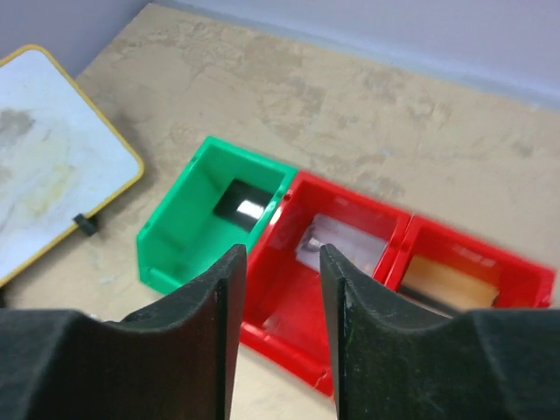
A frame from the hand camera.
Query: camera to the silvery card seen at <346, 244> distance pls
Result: 38.9 cm
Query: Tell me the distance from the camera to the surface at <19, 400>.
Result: 3.0 cm
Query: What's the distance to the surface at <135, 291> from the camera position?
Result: 41.9 cm
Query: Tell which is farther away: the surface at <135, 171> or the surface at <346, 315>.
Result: the surface at <135, 171>
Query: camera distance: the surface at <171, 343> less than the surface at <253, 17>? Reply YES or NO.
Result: YES
